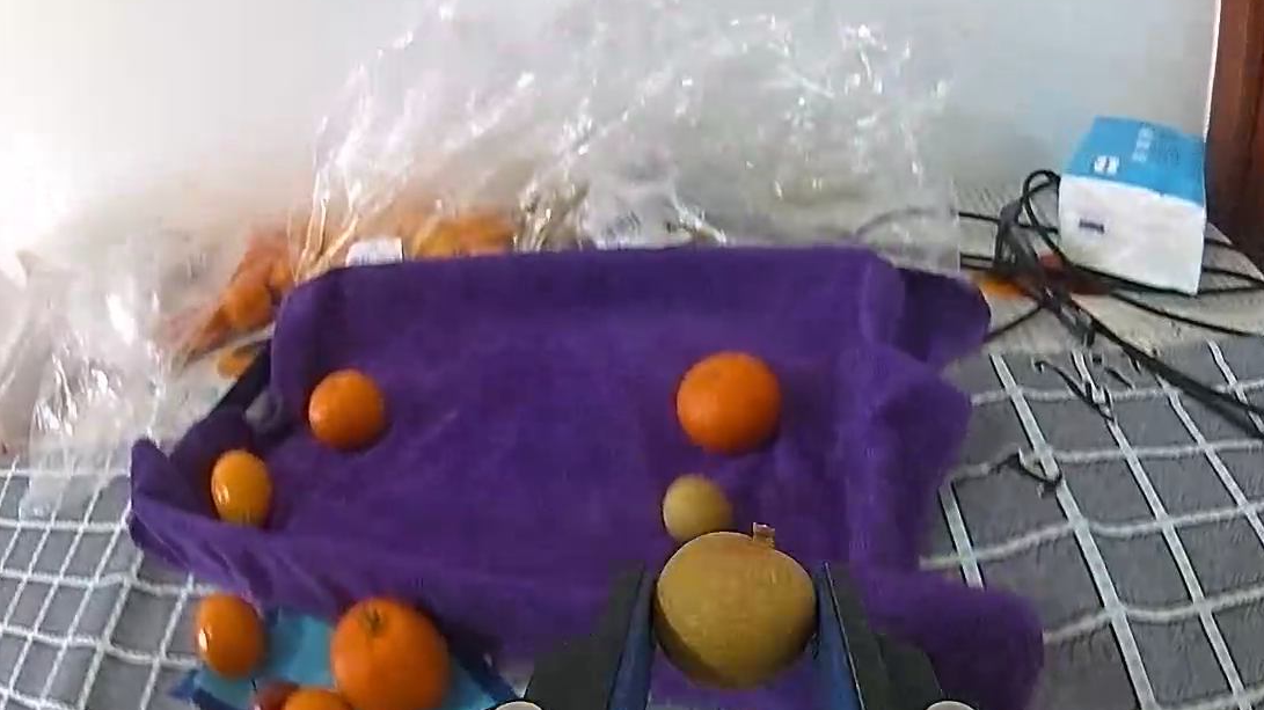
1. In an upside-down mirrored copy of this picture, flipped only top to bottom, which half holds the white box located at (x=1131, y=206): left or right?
Right.
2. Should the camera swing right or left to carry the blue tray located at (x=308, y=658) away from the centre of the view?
Right.
